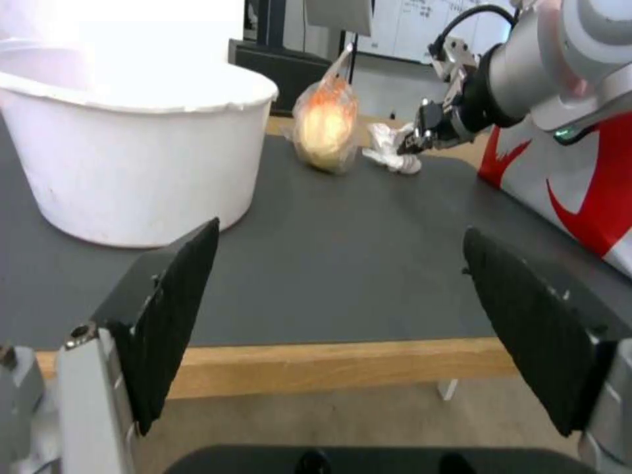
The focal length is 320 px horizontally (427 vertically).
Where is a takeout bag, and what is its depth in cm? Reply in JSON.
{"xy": [580, 190], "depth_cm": 37.9}
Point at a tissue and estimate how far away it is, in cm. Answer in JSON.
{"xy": [392, 147], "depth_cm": 50.6}
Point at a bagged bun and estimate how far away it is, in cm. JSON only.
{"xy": [326, 129], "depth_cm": 43.7}
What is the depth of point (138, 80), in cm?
37.3
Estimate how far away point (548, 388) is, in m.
0.09
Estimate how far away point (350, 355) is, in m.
0.23
